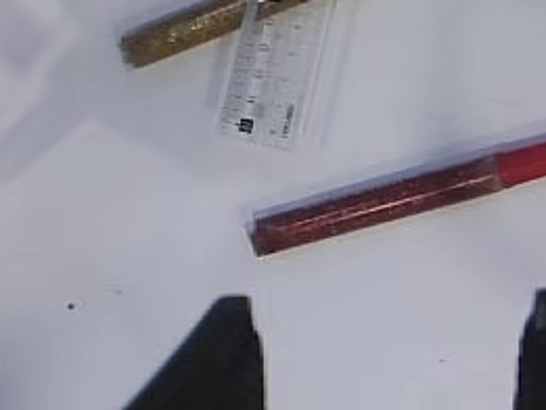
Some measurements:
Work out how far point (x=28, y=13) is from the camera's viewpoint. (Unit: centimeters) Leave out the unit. 42
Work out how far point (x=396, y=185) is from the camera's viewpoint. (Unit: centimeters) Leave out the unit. 38
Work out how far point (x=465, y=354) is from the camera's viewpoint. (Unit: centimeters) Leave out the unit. 38
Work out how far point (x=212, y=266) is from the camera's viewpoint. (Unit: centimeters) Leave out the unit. 41
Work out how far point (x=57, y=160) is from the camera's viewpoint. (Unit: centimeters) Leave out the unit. 43
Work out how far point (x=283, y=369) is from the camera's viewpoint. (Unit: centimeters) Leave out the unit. 40
